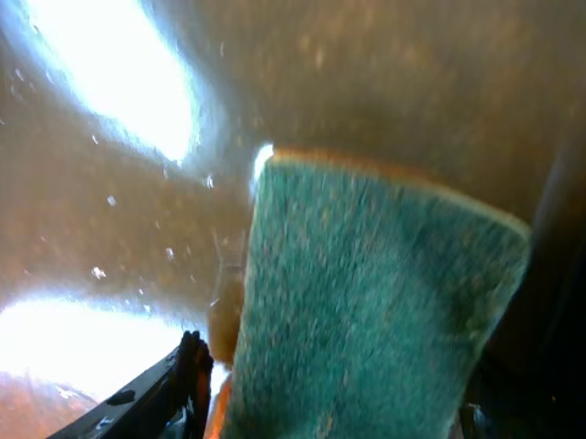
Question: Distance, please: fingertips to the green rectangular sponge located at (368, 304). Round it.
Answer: 2 centimetres

